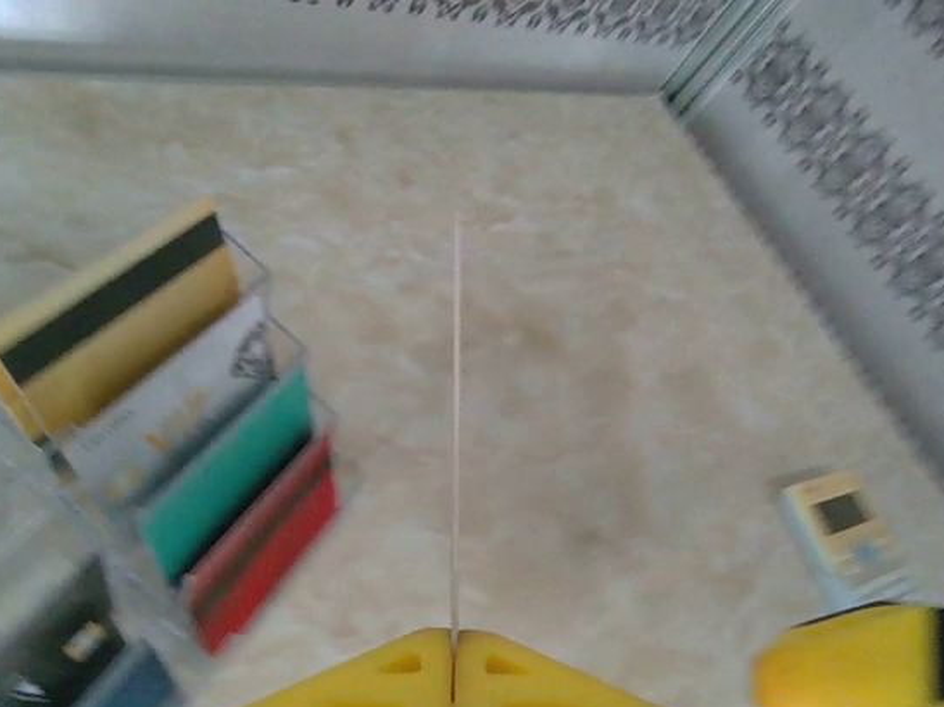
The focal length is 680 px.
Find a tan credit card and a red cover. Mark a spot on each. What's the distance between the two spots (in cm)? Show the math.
Tan credit card: pixel (73, 349), depth ≈ 19.5 cm
Red cover: pixel (249, 559), depth ≈ 25.2 cm
Difference across the image ≈ 8.0 cm
Depth difference = 25.2 − 19.5 = 5.7 cm
Distance = √(difference across the image² + depth difference²) = √(8.0² + 5.7²) = 9.8 cm
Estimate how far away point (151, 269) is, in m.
0.21
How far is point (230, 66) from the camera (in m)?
0.44
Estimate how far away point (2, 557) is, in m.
0.25
